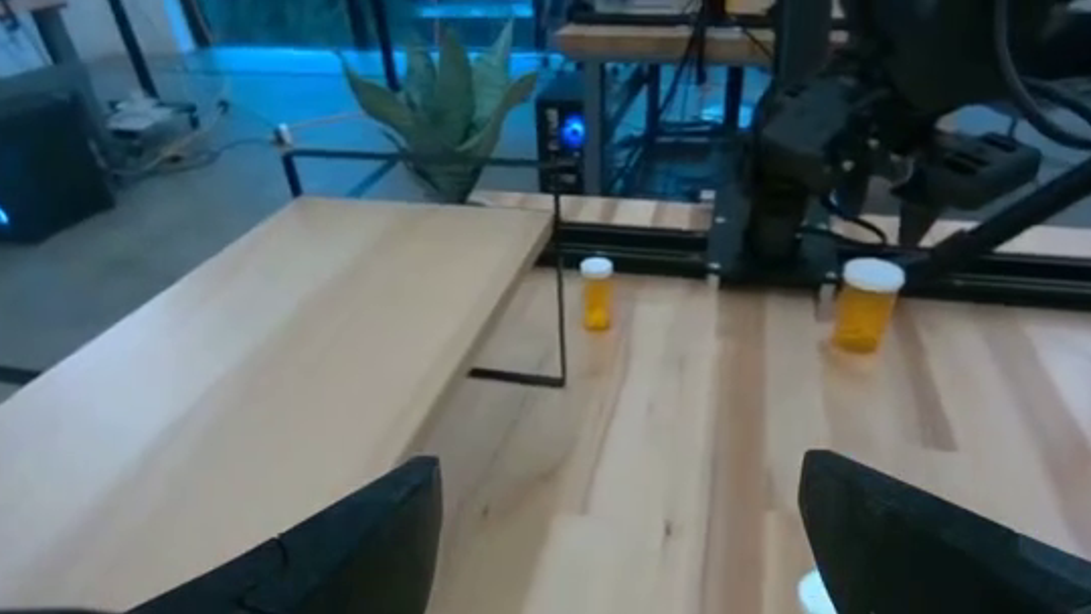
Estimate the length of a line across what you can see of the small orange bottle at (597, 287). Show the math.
Physical size ≈ 6.5 cm
Edges: (597, 258), (597, 329)
Size in the image = 329 − 258 = 71 px
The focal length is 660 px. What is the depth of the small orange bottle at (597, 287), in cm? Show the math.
Distance from the camera = focal length × physical size ÷ size in the image = 660 × 6.5 ÷ 71 = 60.4 cm
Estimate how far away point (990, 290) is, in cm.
60.4
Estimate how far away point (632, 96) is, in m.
2.937
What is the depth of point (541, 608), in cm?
36.9
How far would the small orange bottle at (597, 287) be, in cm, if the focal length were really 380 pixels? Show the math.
Distance from the camera = focal length × physical size ÷ size in the image = 380 × 6.5 ÷ 71 = 34.8 cm
